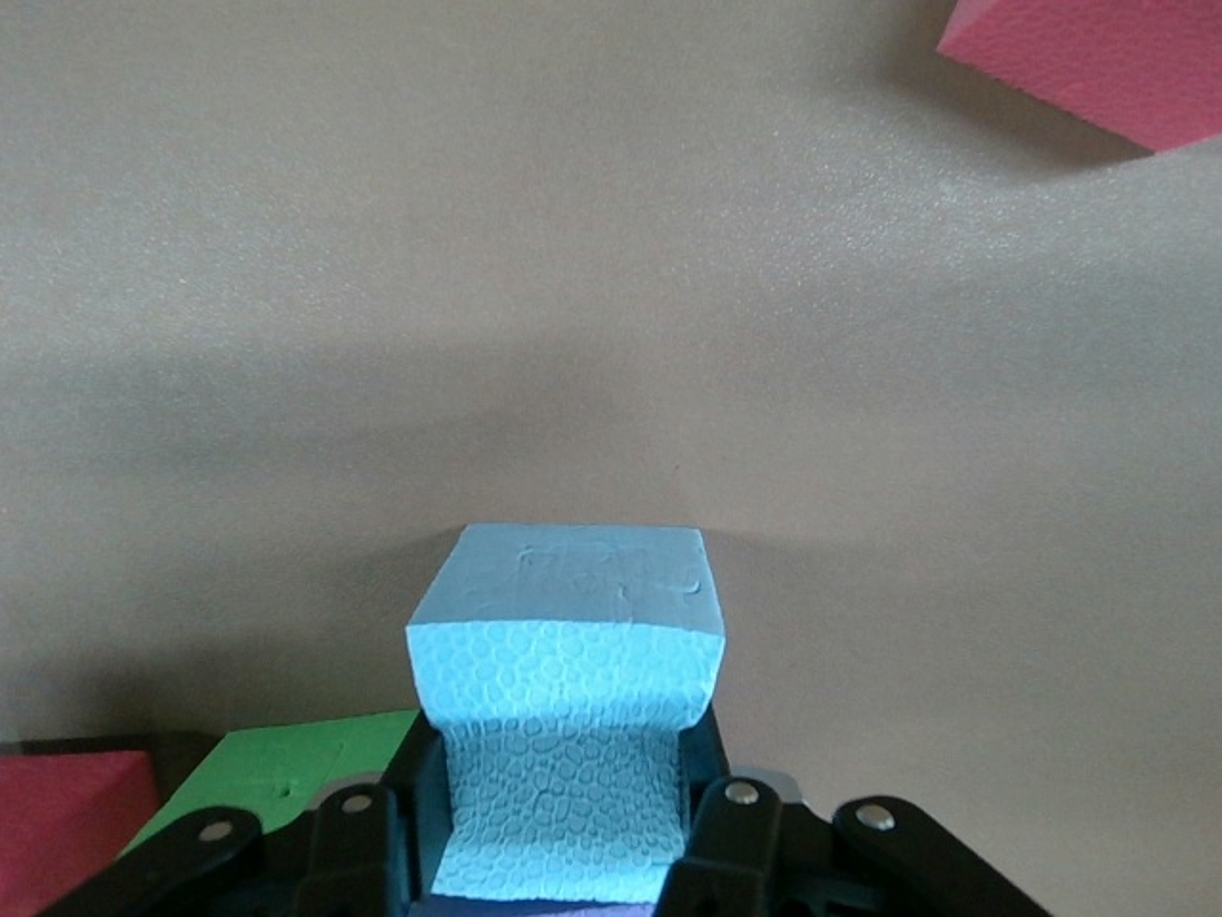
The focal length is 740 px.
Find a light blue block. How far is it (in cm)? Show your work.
Location: (568, 715)
Opposite edges: (424, 714), (705, 714)
Size in the image = 705 - 424 = 281 px
Actual size ≈ 5.1 cm
Distance from the camera = focal length · actual size / size in the image = 740 · 5.1 / 281 = 13.4 cm
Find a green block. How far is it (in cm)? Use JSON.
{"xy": [287, 767], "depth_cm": 18.3}
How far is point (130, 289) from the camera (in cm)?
18.0
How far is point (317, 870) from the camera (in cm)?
9.3
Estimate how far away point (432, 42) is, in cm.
16.8
